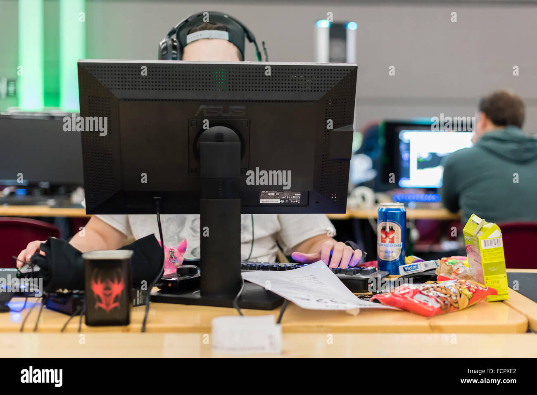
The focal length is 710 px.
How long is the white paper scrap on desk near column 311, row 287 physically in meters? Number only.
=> 0.31
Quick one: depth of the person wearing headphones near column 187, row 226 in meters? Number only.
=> 1.96
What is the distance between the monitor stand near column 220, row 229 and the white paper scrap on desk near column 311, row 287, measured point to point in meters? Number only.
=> 0.21
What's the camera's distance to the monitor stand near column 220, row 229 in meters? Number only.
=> 1.34
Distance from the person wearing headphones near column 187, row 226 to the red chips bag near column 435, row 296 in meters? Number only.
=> 0.84
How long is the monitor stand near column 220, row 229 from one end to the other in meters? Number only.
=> 0.34
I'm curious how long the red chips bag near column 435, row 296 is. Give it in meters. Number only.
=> 0.24
